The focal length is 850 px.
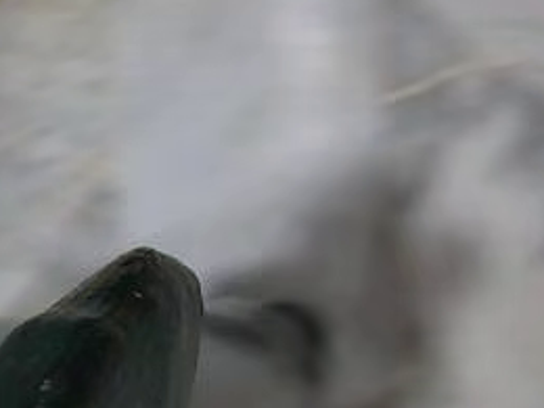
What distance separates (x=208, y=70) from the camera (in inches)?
26.32

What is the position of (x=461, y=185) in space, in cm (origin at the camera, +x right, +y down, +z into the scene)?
(14.6, -1.4, 64.6)

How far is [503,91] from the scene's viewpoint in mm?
658

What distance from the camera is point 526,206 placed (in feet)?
2.105

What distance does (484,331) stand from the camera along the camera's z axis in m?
0.631

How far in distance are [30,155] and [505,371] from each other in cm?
39.4

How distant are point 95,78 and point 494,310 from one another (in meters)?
0.351

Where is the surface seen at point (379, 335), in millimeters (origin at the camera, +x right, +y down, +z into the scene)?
(81, 100, 638)

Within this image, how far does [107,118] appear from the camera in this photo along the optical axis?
0.673 m

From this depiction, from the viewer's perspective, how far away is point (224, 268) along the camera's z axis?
2.142ft

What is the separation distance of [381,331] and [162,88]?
24.8 centimetres

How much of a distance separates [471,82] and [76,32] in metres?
0.305

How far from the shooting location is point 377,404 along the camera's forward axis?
0.632 m

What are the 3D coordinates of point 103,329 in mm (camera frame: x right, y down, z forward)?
(-15, 11, 78)

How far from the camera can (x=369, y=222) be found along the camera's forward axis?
648 millimetres

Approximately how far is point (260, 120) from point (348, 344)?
0.600 ft

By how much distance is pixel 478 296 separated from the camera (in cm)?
63.5

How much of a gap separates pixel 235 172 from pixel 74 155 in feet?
0.399
